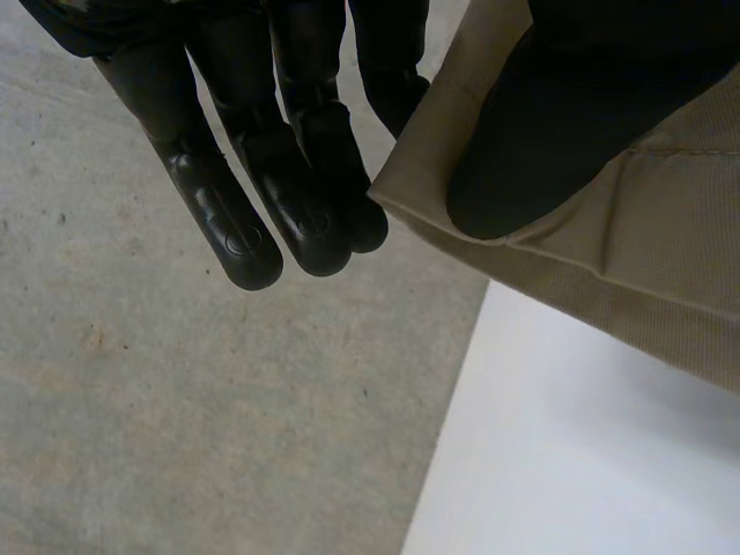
Say which is nearer to the lens: the spot at pixel [567, 487] or the spot at pixel [354, 56].
The spot at pixel [567, 487]

Of the spot at pixel [191, 516] and the spot at pixel [505, 459], which has the smaller depth?
The spot at pixel [505, 459]

Give the depth of the spot at pixel [449, 523] relative to the camera.
44.5 cm

How far away does the spot at pixel [193, 251] sit from the point where this was shot?
51.8 cm

Tell me the distance between the camera and the spot at pixel [232, 485].
51.2 cm

